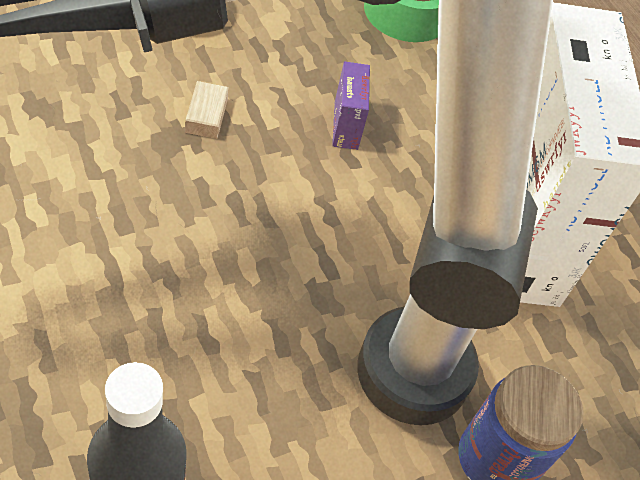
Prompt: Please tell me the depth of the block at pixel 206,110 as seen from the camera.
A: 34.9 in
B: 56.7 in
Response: A

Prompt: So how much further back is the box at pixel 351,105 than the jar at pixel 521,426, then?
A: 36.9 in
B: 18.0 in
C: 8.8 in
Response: C

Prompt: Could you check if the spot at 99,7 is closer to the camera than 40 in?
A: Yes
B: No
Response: A

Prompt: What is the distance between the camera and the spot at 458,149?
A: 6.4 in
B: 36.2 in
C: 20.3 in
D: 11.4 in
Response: C

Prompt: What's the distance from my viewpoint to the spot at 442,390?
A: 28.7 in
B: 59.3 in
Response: A

